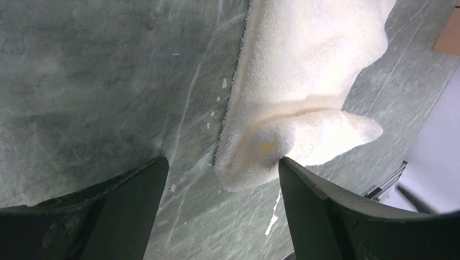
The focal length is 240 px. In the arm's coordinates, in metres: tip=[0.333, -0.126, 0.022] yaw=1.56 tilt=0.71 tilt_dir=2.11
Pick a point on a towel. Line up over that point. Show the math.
Towel: pixel (313, 40)
Spot straight below the gripper: (202, 142)
Offset right in the image: about 0.082 m
Offset up in the image: about 0.063 m
Image right, in the arm's axes = (cos(yaw), sin(yaw)) = (cos(1.56), sin(1.56)) = (0.011, 1.000)
Image up, in the arm's axes = (-sin(yaw), cos(yaw)) = (-1.000, 0.011)
Move = offset right * image right + offset up * image up = 0.082 * (0.011, 1.000) + 0.063 * (-1.000, 0.011) = (-0.062, 0.083) m
Target = tip + move = (0.333, -0.126) + (-0.062, 0.083) = (0.271, -0.043) m
Distance to move = sqrt((-0.062)^2 + 0.083^2) = 0.104 m
Lined up before moving (within 0.02 m)? 0.104 >= 0.02, so no
